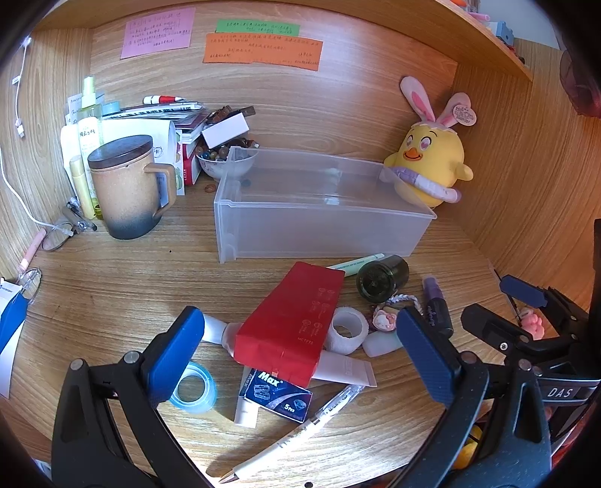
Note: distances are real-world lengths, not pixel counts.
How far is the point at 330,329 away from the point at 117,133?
0.35 meters

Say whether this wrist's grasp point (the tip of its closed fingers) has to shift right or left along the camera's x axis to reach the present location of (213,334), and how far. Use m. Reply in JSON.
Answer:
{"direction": "left", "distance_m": 0.066}

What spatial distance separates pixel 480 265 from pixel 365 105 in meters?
0.38

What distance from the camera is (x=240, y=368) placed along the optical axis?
0.16 metres

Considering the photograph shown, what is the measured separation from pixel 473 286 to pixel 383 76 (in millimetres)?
420

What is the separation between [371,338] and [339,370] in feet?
0.16

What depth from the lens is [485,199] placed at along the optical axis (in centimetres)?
33.6

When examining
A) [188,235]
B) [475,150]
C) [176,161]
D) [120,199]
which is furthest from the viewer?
[475,150]

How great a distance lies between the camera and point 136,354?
6.2 centimetres

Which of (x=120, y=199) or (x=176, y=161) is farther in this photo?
(x=176, y=161)

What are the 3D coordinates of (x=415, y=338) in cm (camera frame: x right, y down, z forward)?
(4.9, 4.1, 8.3)

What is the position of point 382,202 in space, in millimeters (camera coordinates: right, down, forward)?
(142, -70, 376)

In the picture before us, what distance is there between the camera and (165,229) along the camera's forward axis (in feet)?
0.88

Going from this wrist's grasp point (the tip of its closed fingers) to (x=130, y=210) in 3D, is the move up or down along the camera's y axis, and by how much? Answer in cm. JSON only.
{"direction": "up", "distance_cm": 7.2}

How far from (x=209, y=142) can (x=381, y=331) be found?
0.35 meters

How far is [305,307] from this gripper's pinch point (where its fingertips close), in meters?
0.05

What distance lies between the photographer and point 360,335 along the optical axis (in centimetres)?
17.4

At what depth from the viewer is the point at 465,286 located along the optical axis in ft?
0.89

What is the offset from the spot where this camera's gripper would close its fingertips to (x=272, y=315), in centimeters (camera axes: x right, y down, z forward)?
(-2.0, 1.7, 2.7)

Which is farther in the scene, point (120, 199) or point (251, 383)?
point (120, 199)

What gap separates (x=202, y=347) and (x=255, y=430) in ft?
0.27

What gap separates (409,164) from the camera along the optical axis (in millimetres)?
378

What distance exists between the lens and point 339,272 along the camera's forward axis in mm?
234

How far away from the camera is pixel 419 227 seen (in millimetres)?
263

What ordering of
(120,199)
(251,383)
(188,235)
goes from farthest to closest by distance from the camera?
(188,235) > (120,199) > (251,383)

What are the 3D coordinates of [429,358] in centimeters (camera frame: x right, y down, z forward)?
(4.9, 4.4, 7.0)

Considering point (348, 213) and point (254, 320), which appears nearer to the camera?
point (254, 320)
